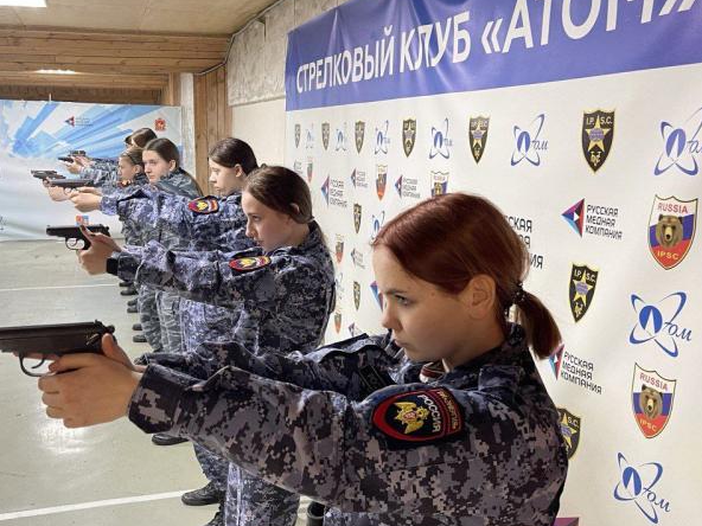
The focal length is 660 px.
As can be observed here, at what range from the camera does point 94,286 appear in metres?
7.02

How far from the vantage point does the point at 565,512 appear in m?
1.96

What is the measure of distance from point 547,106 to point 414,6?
41.6 inches

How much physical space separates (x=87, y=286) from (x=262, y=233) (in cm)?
560

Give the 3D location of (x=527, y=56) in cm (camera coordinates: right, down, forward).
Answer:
(55, -64, 210)

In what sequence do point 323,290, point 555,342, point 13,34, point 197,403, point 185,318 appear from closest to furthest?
1. point 197,403
2. point 555,342
3. point 323,290
4. point 185,318
5. point 13,34

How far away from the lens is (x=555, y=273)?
1991 mm

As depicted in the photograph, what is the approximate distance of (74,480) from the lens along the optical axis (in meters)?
3.05

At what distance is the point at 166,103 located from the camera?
1063cm

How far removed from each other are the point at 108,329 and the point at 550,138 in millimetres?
1476

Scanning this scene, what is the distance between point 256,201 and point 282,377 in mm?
927

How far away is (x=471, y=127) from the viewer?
2.44 metres

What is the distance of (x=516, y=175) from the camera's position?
7.10 ft

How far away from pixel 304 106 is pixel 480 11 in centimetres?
215

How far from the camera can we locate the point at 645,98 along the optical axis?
1663 mm

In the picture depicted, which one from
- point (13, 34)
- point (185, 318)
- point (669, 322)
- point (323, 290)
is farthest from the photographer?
point (13, 34)

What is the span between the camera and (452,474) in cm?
81

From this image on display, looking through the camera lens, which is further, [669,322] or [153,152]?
[153,152]

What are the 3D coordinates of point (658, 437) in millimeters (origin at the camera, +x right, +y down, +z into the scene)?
(749, 427, 1631)

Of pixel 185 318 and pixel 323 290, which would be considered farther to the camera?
pixel 185 318

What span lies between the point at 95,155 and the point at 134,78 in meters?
1.59

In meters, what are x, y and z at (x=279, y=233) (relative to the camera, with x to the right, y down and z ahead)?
(-0.22, -0.09, 1.98)

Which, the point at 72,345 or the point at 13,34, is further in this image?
the point at 13,34
